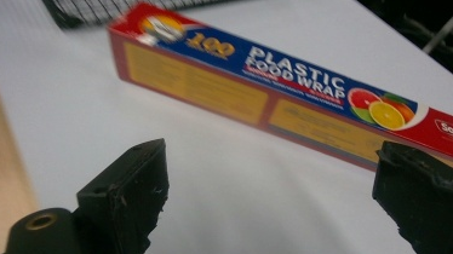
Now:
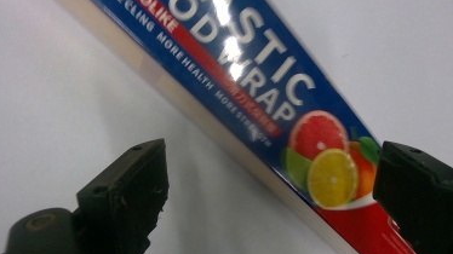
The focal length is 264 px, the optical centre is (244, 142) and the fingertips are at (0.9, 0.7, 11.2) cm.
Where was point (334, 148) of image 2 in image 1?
[375, 101]
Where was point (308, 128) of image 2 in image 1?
[355, 97]
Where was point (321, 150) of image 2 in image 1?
[369, 104]
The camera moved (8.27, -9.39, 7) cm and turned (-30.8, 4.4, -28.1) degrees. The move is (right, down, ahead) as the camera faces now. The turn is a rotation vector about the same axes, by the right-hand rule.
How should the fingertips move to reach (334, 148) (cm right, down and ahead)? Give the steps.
Match in image 1: (375, 101)
Lens distortion: small
Corrected for the turn = (375, 101) rotated by (30.8, -4.4, 28.1) degrees = (413, 19)
Disparity in y = 19 − 148 = -129 px
Pixels from centre = 19 − 142 = -123 px
Depth = (focal length × move down − pixels from centre × move ahead) / disparity = (264 × (-9.39) − (-123) × 7) / (-129) = (-2478.96 − (-861)) / (-129) = -1617.96 / (-129) = 12.5 cm
Right of the camera = (x − centre x) × depth / focal length = (334 − 244) × 12.5 / 264 = 4.3 cm
Down from the camera = (y − centre y) × depth / focal length = (148 − 142) × 12.5 / 264 = 0.3 cm
From the fingertips = (right, down, depth) − fingertips = (4.3, 0.3, 12.5) − (0.9, 0.7, 11.2) = (3.4, -0.4, 1.3) cm
Is that point where the fingertips would close? maybe
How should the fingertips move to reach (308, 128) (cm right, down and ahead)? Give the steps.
Match in image 1: (355, 97)
Lens distortion: small
Corrected for the turn = (355, 97) rotated by (30.8, -4.4, 28.1) degrees = (399, 2)
Disparity in y = 2 − 128 = -126 px
Pixels from centre = 2 − 142 = -140 px
Depth = (focal length × move down − pixels from centre × move ahead) / disparity = (264 × (-9.39) − (-140) × 7) / (-126) = (-2478.96 − (-980)) / (-126) = -1498.96 / (-126) = 11.9 cm
Right of the camera = (x − centre x) × depth / focal length = (308 − 244) × 11.9 / 264 = 2.9 cm
Down from the camera = (y − centre y) × depth / focal length = (128 − 142) × 11.9 / 264 = -0.6 cm
From the fingertips = (right, down, depth) − fingertips = (2.9, -0.6, 11.9) − (0.9, 0.7, 11.2) = (2.0, -1.3, 0.7) cm
Is that point where the fingertips would close? maybe
